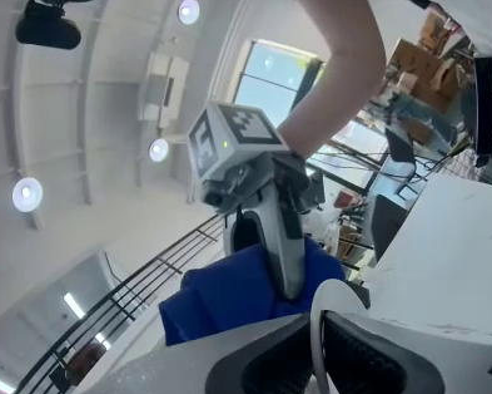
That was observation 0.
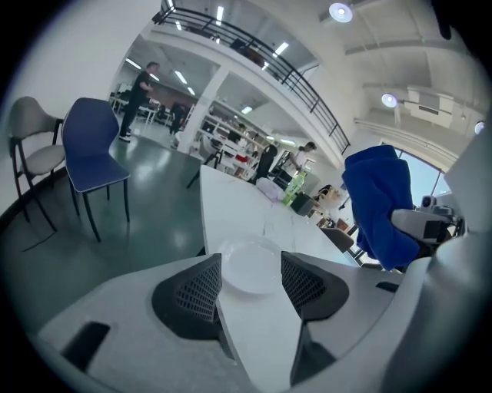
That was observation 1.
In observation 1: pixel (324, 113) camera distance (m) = 3.17
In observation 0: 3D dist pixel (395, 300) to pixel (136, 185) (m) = 6.50
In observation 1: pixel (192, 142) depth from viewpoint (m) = 2.76
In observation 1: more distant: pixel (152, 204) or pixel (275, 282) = pixel (152, 204)
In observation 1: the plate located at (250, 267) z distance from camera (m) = 0.19
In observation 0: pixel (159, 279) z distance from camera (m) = 3.73
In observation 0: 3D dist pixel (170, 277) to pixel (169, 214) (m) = 2.24
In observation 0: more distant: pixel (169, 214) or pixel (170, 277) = pixel (169, 214)
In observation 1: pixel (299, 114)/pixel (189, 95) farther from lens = pixel (189, 95)
